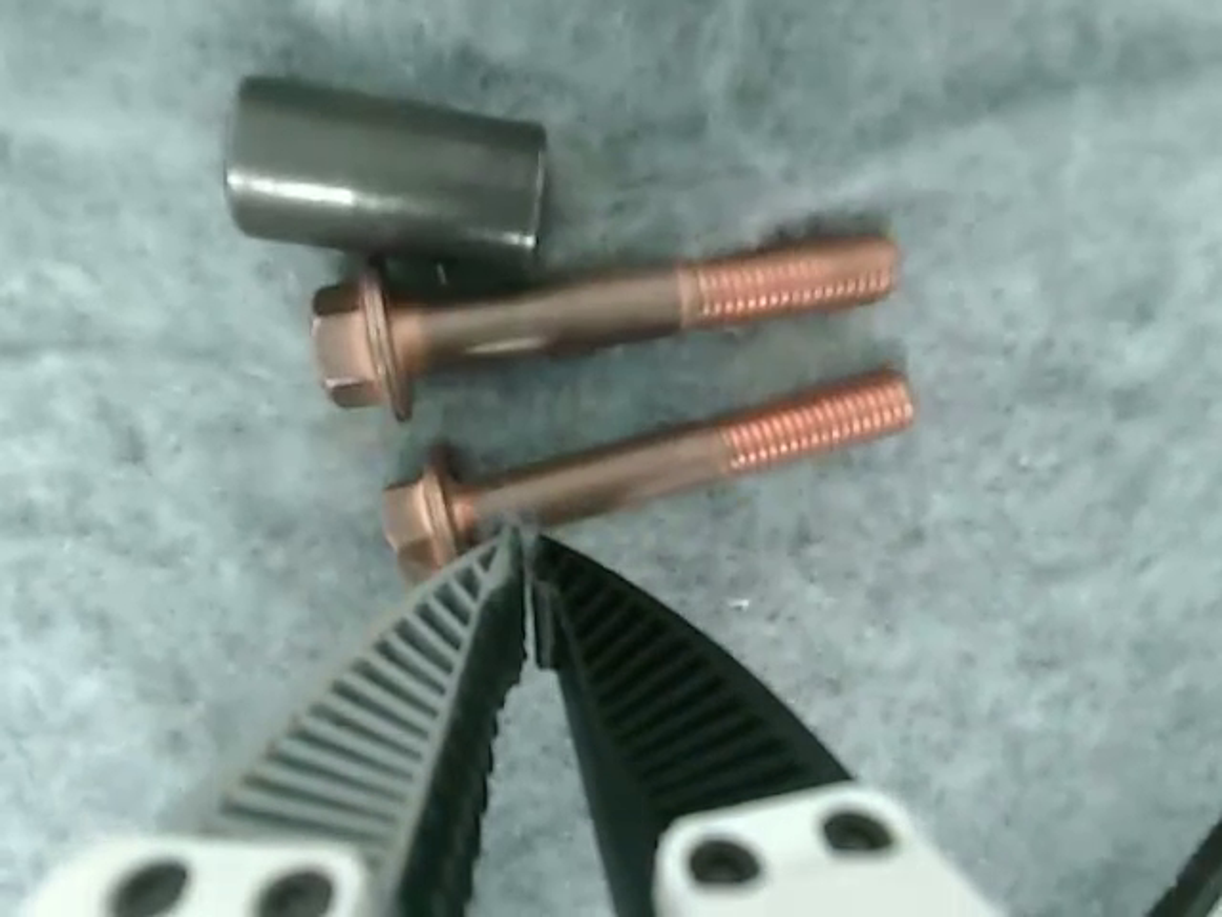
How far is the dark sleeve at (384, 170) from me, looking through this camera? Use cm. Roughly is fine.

11cm

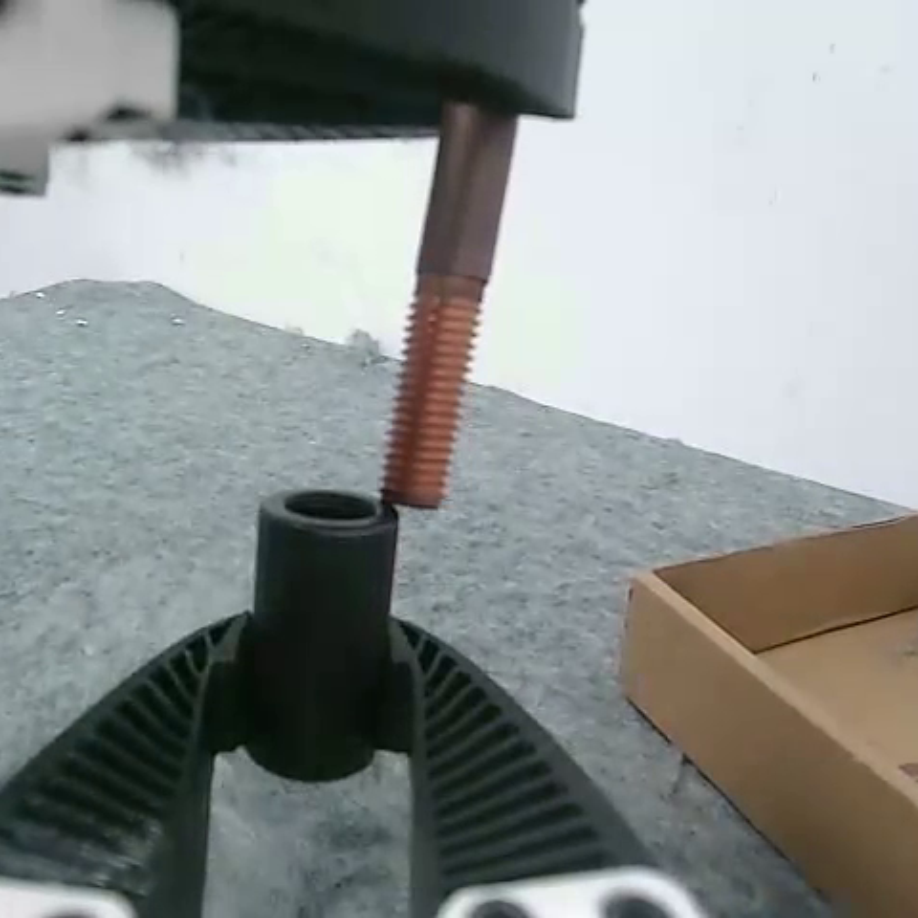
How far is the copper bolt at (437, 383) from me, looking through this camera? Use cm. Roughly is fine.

11cm

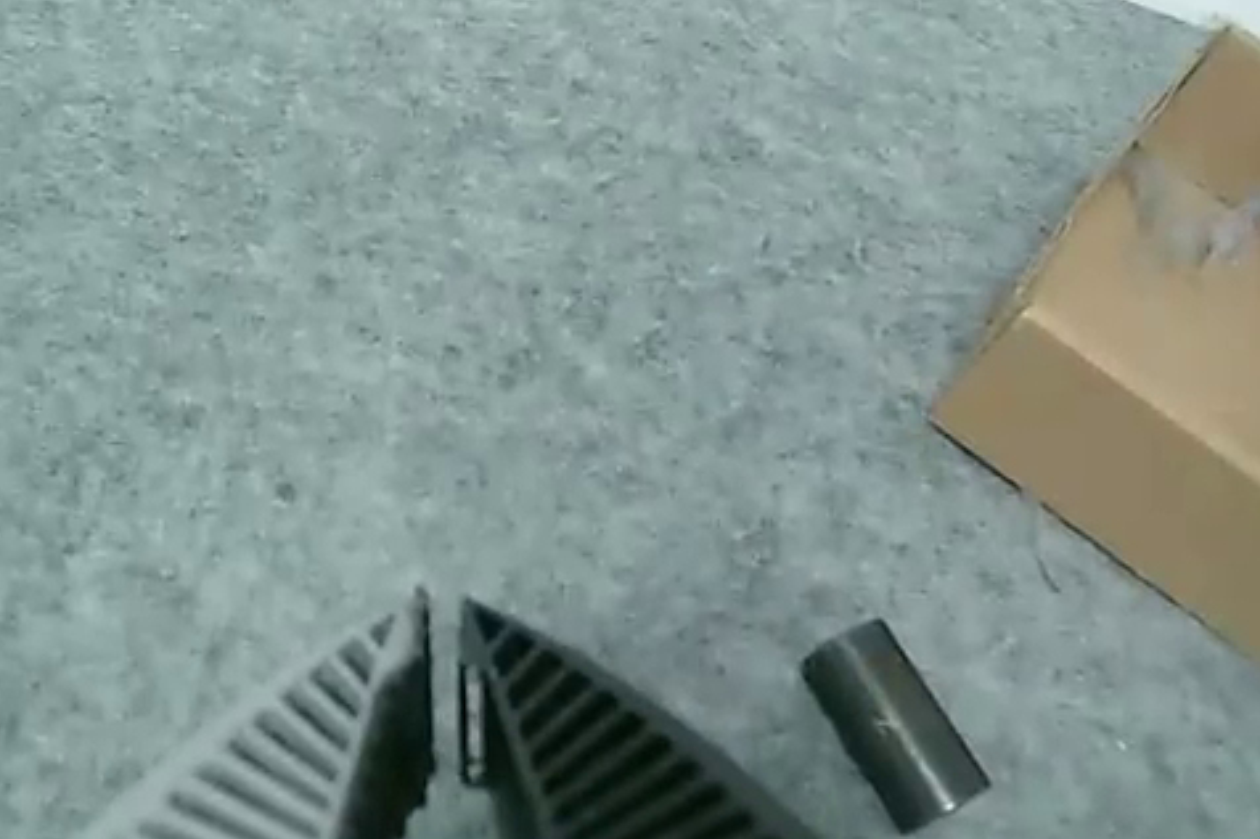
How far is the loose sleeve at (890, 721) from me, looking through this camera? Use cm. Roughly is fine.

20cm

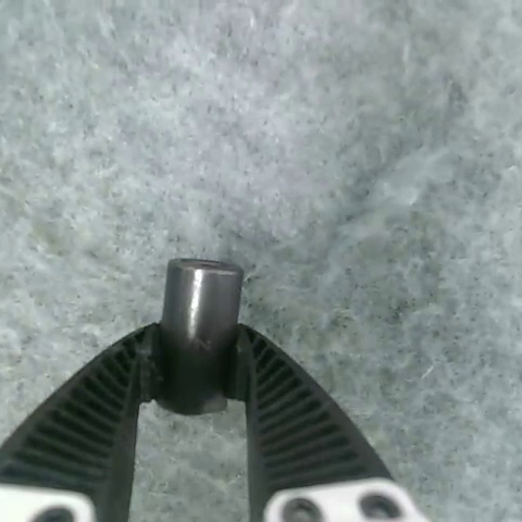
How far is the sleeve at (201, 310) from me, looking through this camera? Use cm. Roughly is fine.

12cm

